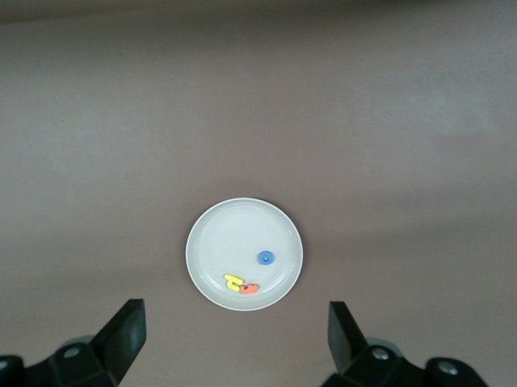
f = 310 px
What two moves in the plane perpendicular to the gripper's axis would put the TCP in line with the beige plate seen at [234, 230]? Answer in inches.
Move 1.2 inches to the left and 1.8 inches down.
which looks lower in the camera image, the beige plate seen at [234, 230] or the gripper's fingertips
The gripper's fingertips are lower in the camera image.
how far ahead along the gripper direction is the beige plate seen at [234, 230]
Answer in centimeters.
37.5 centimeters along the approach axis.
